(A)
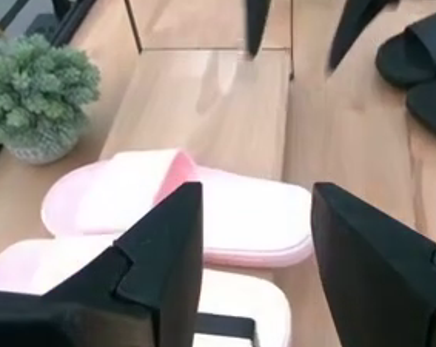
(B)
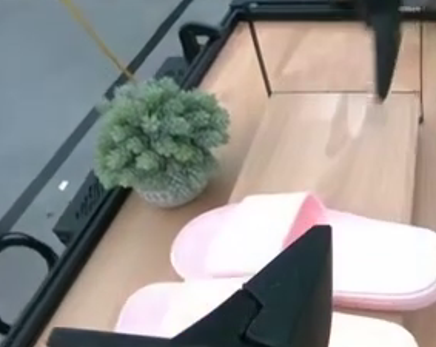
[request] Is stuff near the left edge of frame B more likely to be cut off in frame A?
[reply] yes
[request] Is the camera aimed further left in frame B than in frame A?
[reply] yes
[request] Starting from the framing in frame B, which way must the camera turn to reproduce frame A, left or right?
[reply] right
